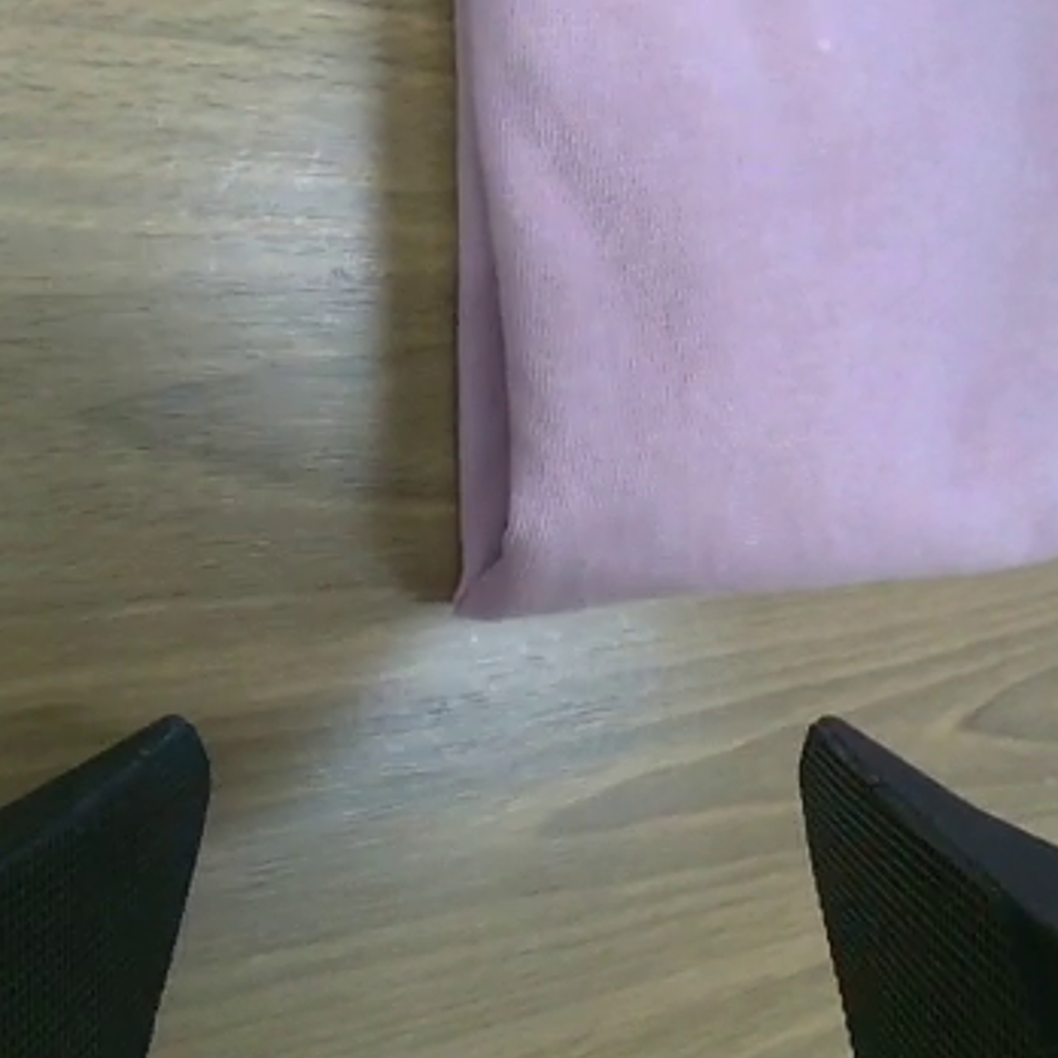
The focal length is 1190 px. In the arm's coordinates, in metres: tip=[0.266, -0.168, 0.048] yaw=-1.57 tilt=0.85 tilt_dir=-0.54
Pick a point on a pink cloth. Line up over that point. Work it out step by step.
Pink cloth: at (947, 208)
Spot straight below the gripper: (391, 688)
Error right in the image ≈ 0.084 m
Error up in the image ≈ 0.072 m
Image right, in the arm's axes = (cos(yaw), sin(yaw)) = (cos(-1.57), sin(-1.57)) = (0.001, -1.000)
Image up, in the arm's axes = (-sin(yaw), cos(yaw)) = (1.000, 0.001)
Move = error right × image right + error up × image up = 0.084 × (0.001, -1.000) + 0.072 × (1.000, 0.001) = (0.072, -0.084) m
Goal = tip + move = (0.266, -0.168) + (0.072, -0.084) = (0.338, -0.252) m
Length of the move = √(0.072² + (-0.084)²) = 0.111 m
Lined up already (within 0.02 m)? 0.111 ≥ 0.02, so no
